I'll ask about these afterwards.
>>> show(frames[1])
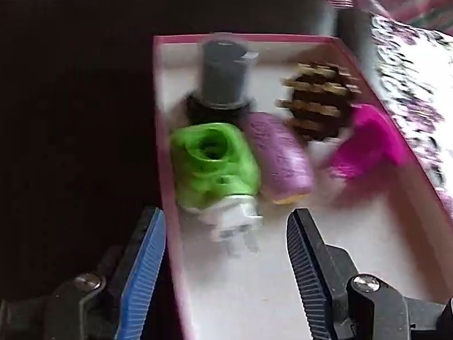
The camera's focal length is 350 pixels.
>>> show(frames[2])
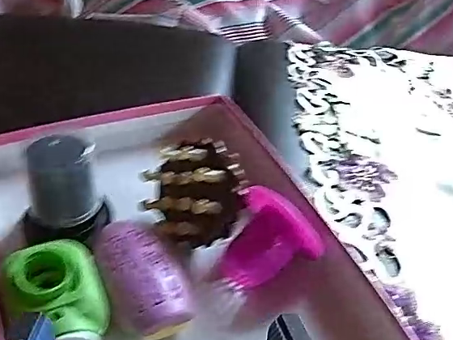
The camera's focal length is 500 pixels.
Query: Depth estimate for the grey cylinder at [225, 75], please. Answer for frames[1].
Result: Around 25 centimeters.
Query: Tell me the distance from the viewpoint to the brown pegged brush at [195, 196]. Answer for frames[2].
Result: I'd estimate 28 centimeters.
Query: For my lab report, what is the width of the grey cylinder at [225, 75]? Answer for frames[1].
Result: That'd be about 4 centimeters.
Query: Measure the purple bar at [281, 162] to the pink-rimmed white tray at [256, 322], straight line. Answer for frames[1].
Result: Around 11 centimeters, point to point.
